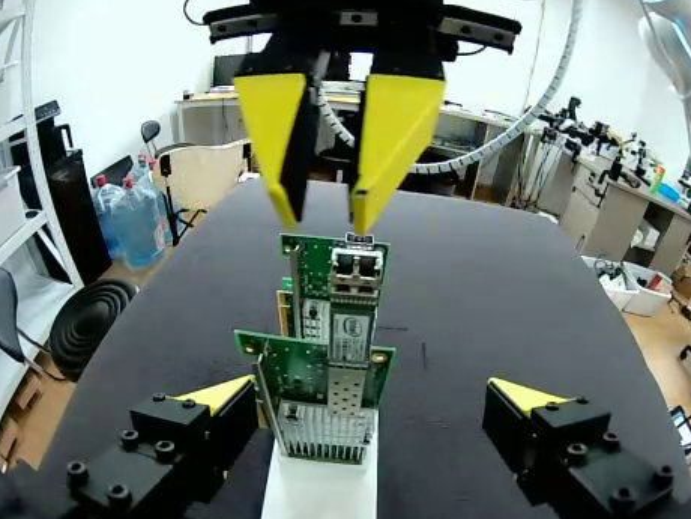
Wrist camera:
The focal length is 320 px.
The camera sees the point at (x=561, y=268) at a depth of 44.3 cm.
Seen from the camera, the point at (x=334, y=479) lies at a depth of 19.0 cm.
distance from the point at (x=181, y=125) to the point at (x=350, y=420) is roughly 292.0 cm
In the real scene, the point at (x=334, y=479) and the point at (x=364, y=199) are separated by 20.6 cm, point to point.
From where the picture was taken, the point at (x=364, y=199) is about 8.1 cm away.
